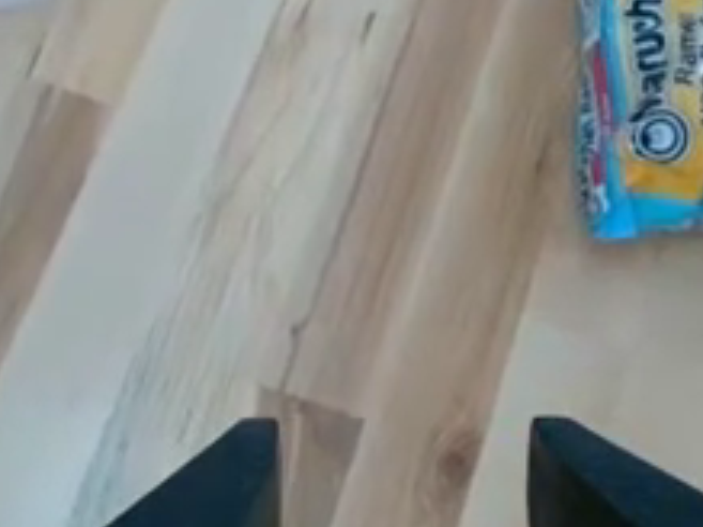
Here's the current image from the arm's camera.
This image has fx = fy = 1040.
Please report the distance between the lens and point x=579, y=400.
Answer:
15.6 in.
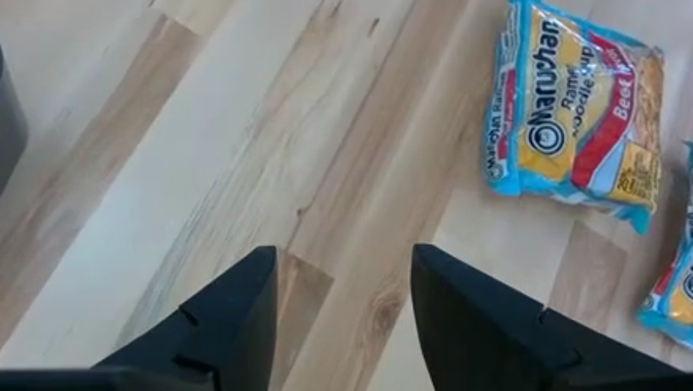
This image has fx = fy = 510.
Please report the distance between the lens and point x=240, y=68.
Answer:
11.6 in.
